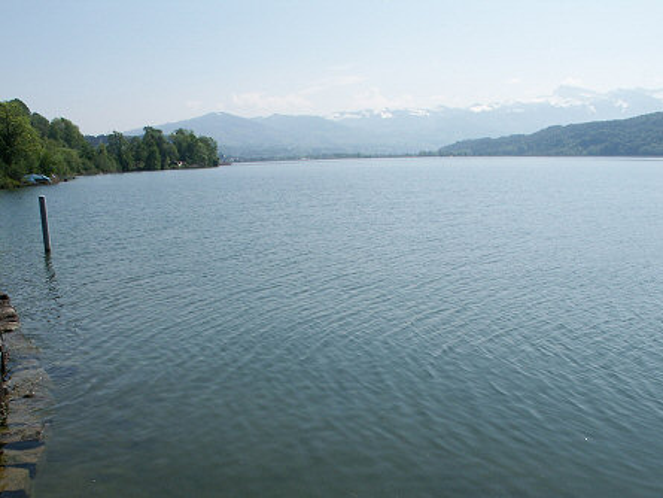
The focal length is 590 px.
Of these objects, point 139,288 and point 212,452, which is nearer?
point 212,452

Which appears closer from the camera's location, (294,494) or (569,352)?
(294,494)

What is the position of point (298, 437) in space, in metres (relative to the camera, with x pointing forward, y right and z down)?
(9.18, -0.51, 2.94)

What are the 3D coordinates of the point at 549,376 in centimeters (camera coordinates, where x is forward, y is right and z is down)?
(1150, 424, 248)

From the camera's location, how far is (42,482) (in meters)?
7.89

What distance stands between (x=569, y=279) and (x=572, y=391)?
32.6 feet

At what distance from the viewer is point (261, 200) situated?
5827 centimetres

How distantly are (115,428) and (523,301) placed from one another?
11.8 metres

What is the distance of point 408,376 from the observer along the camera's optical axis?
11533mm

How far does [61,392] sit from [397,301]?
927 cm

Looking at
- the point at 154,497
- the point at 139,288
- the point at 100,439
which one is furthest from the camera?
the point at 139,288

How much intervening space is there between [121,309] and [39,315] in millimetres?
2230

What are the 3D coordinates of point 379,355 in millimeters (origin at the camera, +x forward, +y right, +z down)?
(12670, 1026, 2294)

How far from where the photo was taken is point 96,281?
20495 millimetres

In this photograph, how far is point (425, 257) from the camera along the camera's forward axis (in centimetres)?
2421

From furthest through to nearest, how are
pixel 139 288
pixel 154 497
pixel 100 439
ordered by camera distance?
pixel 139 288 > pixel 100 439 > pixel 154 497

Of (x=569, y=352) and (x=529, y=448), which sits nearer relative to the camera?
(x=529, y=448)

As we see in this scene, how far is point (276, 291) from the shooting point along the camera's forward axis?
1830cm

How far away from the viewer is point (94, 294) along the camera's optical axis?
60.4ft

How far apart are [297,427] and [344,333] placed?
4805 mm

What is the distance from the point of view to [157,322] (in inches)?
594

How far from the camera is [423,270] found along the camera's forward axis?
21.4 metres

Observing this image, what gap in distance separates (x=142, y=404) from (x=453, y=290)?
35.8ft
